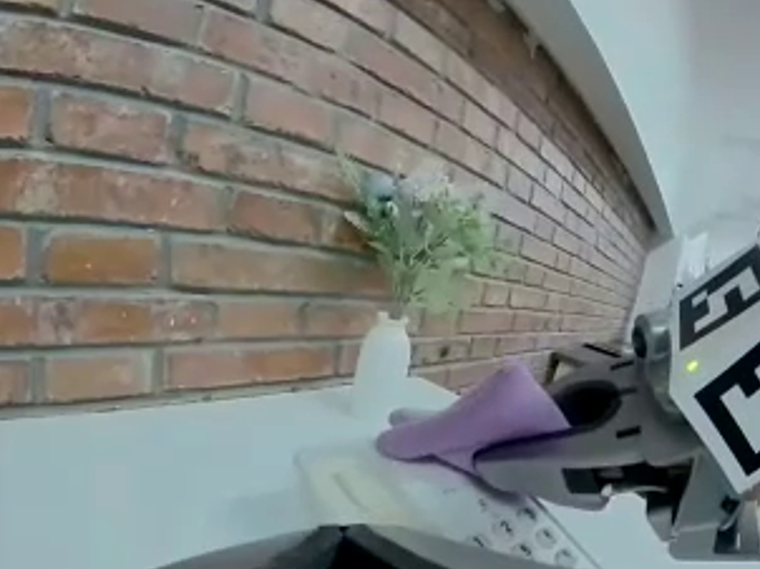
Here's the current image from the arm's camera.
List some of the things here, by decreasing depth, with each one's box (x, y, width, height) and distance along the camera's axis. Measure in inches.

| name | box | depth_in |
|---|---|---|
| white vase | [352, 312, 58, 108] | 17.3 |
| green plant | [345, 161, 151, 151] | 16.8 |

